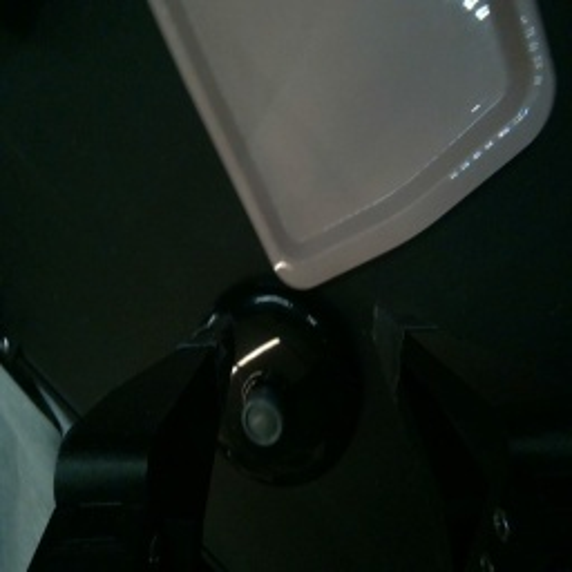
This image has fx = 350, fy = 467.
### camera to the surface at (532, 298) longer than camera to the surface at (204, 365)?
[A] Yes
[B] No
A

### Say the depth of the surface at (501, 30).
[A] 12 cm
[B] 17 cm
B

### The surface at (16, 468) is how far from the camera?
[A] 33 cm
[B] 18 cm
A

